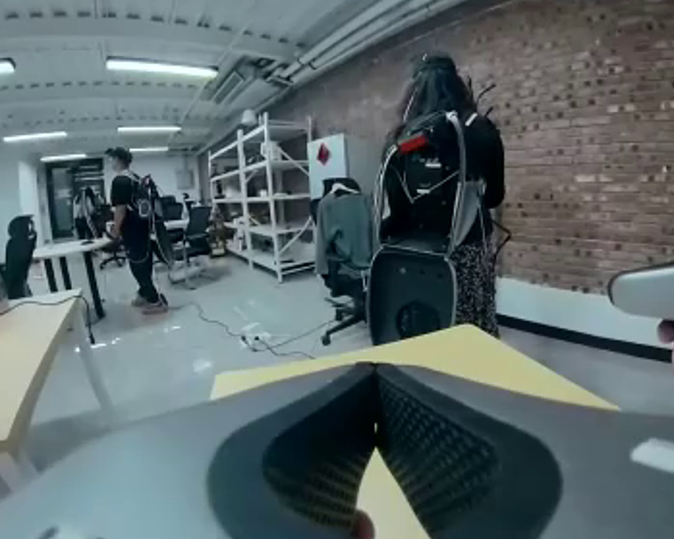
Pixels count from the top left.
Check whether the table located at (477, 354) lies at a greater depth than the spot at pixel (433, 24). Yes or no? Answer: No.
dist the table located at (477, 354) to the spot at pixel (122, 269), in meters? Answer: 5.559 meters.
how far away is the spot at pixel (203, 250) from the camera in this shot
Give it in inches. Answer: 141.6 inches.
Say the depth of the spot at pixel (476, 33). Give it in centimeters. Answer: 155.9 centimeters.
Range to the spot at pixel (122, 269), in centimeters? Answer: 449.9 centimeters.
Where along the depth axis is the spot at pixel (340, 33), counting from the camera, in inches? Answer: 82.1 inches.
